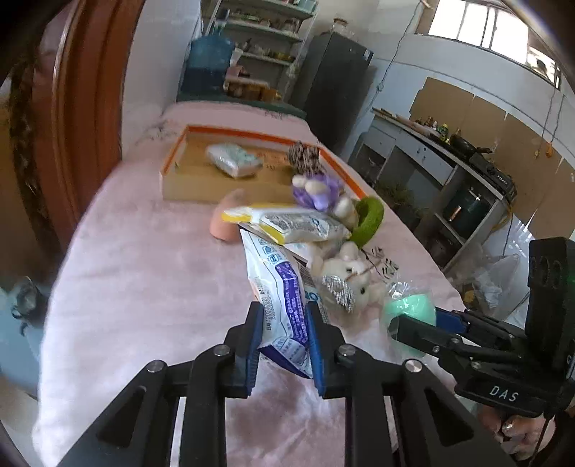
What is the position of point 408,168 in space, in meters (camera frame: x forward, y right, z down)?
(1.463, 0.977, -0.647)

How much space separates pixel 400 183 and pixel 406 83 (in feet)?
3.968

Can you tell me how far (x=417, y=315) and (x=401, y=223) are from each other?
1.020 feet

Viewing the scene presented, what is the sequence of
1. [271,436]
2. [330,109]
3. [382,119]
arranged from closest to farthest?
[271,436] < [382,119] < [330,109]

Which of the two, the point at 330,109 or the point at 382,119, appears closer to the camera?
the point at 382,119

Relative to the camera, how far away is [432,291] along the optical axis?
26.2 centimetres

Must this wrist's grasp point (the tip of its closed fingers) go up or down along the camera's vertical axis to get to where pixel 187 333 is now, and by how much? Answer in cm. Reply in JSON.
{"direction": "down", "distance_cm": 2.3}

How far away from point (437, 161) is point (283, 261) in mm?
1368

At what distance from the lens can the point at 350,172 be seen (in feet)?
1.696

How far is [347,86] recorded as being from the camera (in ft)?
6.161

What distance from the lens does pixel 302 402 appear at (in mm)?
122

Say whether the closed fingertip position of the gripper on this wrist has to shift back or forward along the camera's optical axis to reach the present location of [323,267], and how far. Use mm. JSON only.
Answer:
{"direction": "forward", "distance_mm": 32}

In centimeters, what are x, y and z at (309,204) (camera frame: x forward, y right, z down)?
(23.4, 2.6, -4.9)

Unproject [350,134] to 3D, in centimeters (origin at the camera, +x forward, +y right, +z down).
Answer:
(236.0, 80.5, -142.5)

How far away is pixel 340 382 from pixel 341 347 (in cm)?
1.6

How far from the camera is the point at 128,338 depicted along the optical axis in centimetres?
11.4

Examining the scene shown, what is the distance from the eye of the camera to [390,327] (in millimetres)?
137

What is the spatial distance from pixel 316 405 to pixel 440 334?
9.5 centimetres

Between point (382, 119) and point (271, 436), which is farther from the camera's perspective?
point (382, 119)

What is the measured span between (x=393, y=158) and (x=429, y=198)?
398mm

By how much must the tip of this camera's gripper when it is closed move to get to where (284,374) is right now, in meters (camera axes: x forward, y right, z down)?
(0.004, -0.001, 0.051)

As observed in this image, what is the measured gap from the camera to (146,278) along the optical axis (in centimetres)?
15.2

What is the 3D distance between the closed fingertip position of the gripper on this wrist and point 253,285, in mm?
23

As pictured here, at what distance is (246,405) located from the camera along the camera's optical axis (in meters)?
0.112

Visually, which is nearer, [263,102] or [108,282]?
[108,282]

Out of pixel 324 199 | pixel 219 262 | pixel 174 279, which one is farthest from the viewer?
pixel 324 199

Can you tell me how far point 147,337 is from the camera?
12.1 cm
